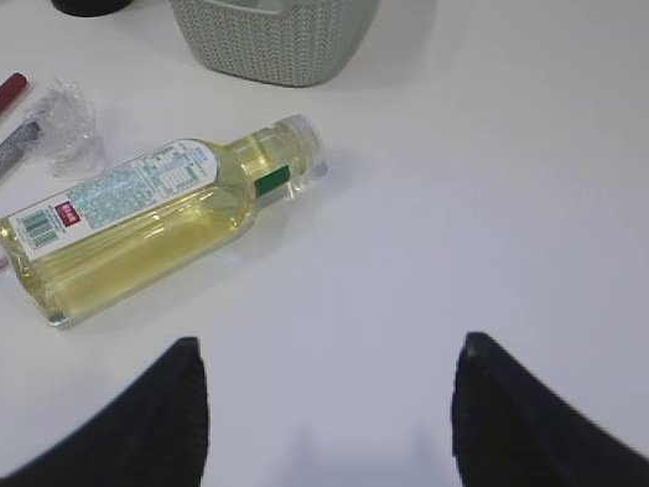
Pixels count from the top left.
<question>Which direction in the picture, left or right, would the yellow bottle located at (x=104, y=238) travel if it were pushed directly away from the gripper?</question>
<answer>left</answer>
<question>To put the yellow bottle located at (x=104, y=238) dead centre, is aiming the camera a bit more to the right the correct fix?</question>
<answer>no</answer>
